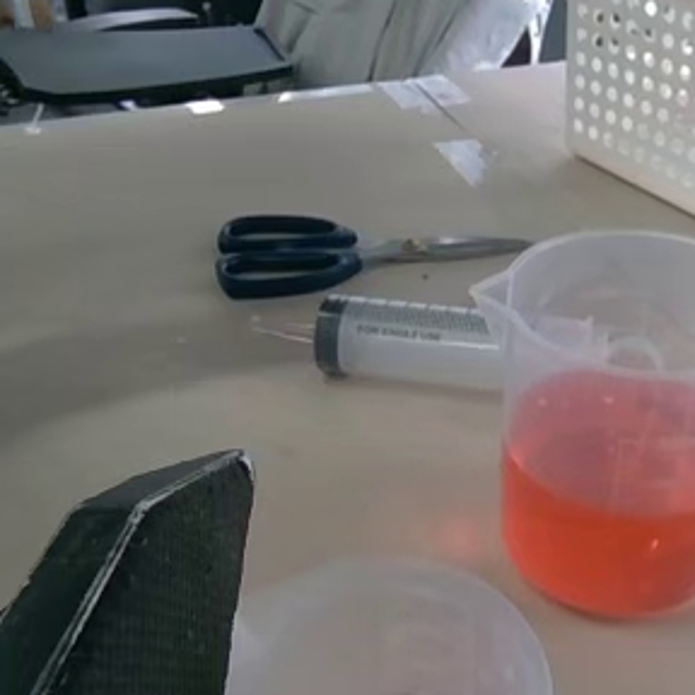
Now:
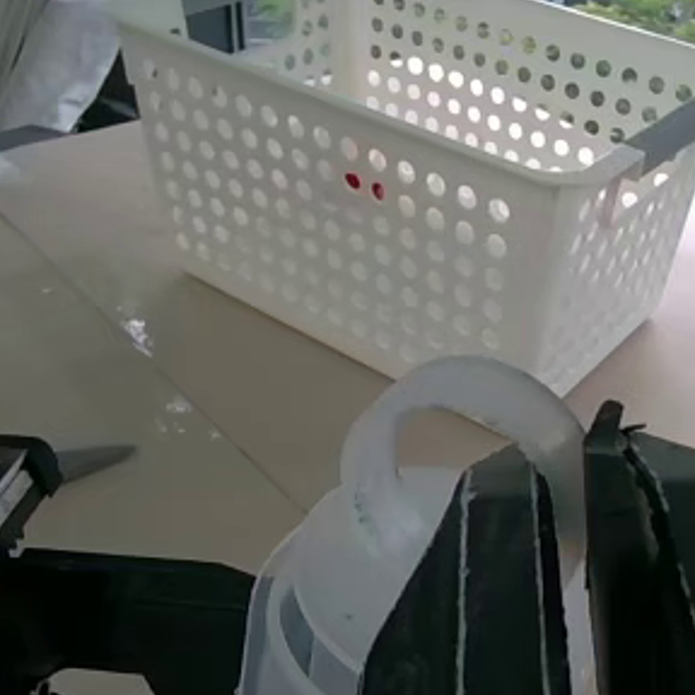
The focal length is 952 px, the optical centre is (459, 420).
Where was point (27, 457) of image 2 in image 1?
moved
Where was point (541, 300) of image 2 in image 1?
out of view
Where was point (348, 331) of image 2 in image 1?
out of view
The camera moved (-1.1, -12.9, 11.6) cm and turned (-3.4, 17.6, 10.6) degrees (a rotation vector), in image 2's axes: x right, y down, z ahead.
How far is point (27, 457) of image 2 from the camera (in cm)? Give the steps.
Same point in image 1: it moved, so can't triangulate
Depth ≈ 16.0 cm
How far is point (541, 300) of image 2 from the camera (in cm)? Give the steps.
Same point in image 1: out of view, so can't triangulate
Depth ≈ 34.6 cm
